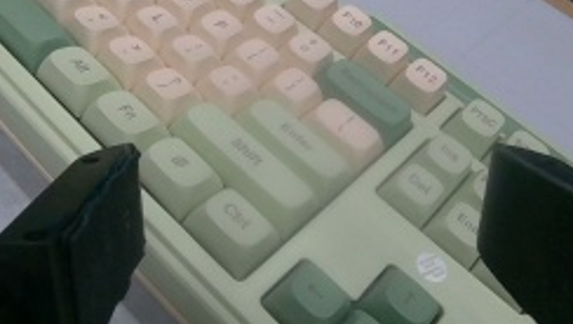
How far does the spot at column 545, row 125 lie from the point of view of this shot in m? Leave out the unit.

0.281

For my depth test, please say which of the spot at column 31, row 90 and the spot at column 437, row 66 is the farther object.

spot at column 437, row 66

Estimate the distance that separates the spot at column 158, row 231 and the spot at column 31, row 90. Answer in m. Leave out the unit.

0.063

